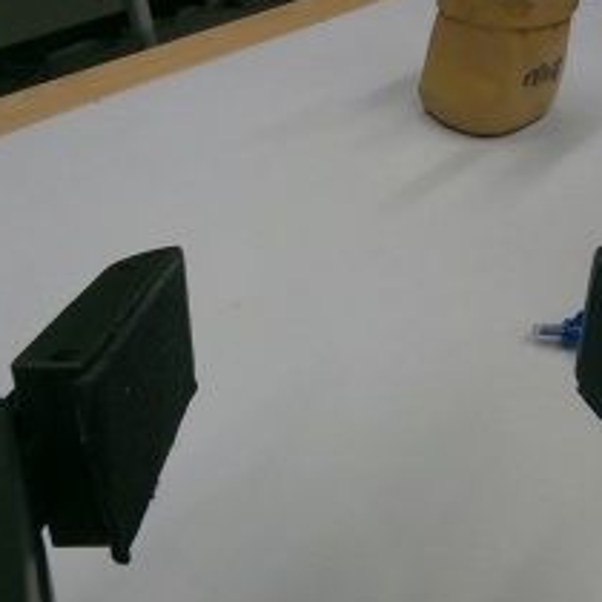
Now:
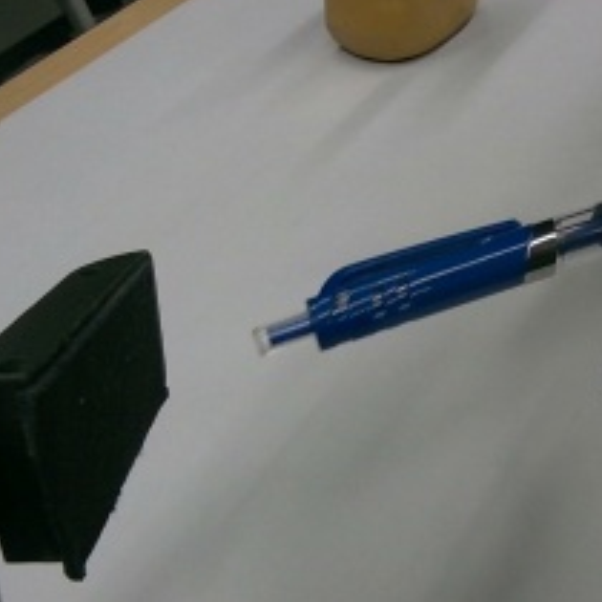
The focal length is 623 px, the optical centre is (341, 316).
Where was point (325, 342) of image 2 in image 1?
moved
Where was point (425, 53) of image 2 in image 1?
[503, 134]
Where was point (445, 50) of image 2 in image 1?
[520, 136]
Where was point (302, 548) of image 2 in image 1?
[354, 542]
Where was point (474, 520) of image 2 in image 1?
[512, 547]
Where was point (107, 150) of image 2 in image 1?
[197, 151]
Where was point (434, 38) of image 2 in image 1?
[513, 124]
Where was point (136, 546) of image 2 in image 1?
[198, 509]
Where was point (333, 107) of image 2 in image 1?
[414, 162]
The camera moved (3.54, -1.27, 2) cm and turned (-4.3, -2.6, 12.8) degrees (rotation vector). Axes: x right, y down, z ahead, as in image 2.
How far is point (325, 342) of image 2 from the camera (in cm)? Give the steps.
In image 1: it moved, so can't triangulate
Depth ≈ 11.4 cm
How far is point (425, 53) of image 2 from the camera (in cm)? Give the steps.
In image 1: (503, 134)
Lens distortion: small
Corrected for the turn = (503, 134) rotated by (4.3, 2.6, -12.8) degrees = (487, 44)
Shift in x = 487 − 425 = 62 px
Pixels from centre = 487 − 341 = 146 px
Depth = (focal length × move right − pixels from centre × move ahead) ÷ shift = (623 × 3.54 − 146 × 2) ÷ 62 = (2205.42 − 292) ÷ 62 = 1913.42 ÷ 62 = 30.9 cm
